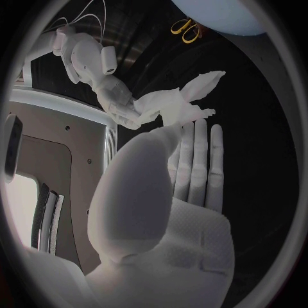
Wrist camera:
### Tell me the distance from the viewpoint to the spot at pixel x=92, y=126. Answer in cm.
118.6 centimeters.

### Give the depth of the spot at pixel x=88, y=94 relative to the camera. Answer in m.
1.045 meters.

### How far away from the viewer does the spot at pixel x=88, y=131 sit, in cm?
111.9 centimeters.

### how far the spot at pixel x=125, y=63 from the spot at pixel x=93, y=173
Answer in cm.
129.6 centimeters.

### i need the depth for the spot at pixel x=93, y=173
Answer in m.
1.078 meters.

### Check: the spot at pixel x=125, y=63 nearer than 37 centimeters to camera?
No.

